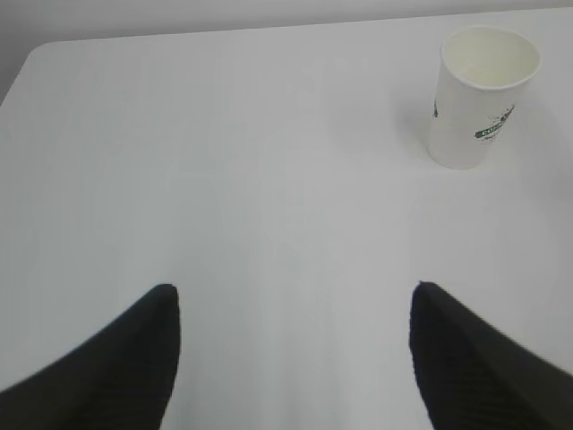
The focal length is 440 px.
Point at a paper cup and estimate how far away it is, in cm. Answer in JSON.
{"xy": [490, 63], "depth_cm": 42.1}
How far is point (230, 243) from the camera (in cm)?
41.0
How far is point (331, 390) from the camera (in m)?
0.33
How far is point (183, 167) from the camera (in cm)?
47.2
